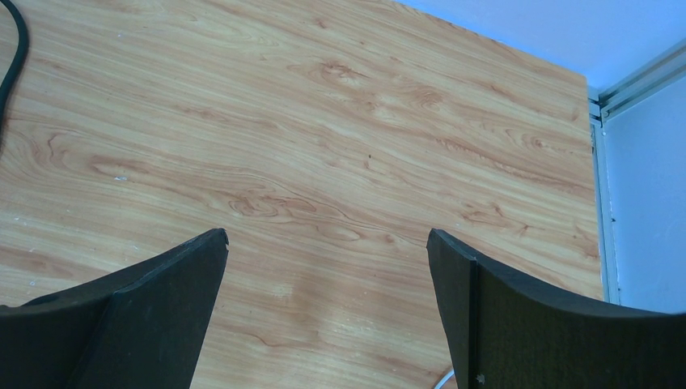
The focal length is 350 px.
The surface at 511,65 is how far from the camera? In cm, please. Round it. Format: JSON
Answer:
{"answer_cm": 49}
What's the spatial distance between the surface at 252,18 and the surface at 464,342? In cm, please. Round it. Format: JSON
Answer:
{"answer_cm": 42}
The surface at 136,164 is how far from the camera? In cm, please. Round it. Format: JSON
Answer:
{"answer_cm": 32}
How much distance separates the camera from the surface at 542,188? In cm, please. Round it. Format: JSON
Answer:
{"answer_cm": 42}
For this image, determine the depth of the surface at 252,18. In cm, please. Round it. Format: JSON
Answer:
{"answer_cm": 41}
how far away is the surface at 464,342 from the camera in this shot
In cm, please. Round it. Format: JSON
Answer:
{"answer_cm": 11}
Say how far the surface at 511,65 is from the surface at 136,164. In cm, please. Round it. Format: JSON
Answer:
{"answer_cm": 49}
